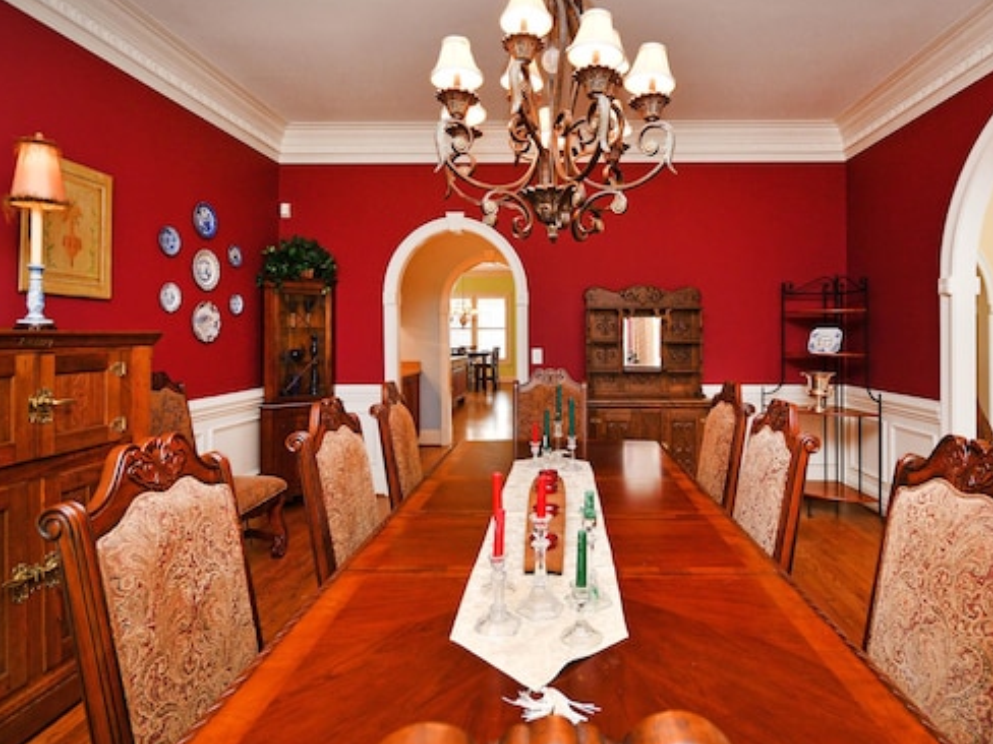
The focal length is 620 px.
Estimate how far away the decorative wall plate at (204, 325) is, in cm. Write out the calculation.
Endpoints: (206, 301), (206, 344)
Actual size ≈ 27.8 cm
Apparent size = 344 - 301 = 43 px
Distance from the camera = focal length * actual size / apparent size = 620 * 27.8 / 43 = 400.8 cm
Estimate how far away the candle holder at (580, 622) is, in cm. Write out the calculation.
Endpoints: (576, 586), (581, 647)
Actual size ≈ 11.7 cm
Apparent size = sqrt((581 - 576)^2 + (647 - 586)^2) = 61 px
Distance from the camera = focal length * actual size / apparent size = 620 * 11.7 / 61 = 118.9 cm
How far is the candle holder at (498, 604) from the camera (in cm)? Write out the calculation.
Endpoints: (503, 556), (485, 636)
Actual size ≈ 16.1 cm
Apparent size = sqrt((503 - 485)^2 + (636 - 556)^2) = 82 px
Distance from the camera = focal length * actual size / apparent size = 620 * 16.1 / 82 = 121.7 cm
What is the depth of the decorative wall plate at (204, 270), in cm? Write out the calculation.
Endpoints: (206, 248), (206, 291)
Actual size ≈ 27.7 cm
Apparent size = 291 - 248 = 43 px
Distance from the camera = focal length * actual size / apparent size = 620 * 27.7 / 43 = 399.4 cm
